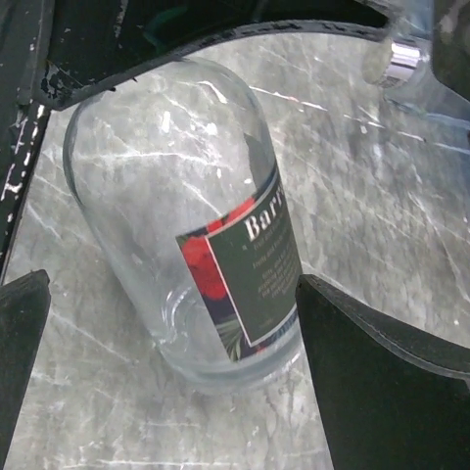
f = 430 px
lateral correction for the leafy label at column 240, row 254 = right
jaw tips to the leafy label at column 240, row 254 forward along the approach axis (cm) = 2.4
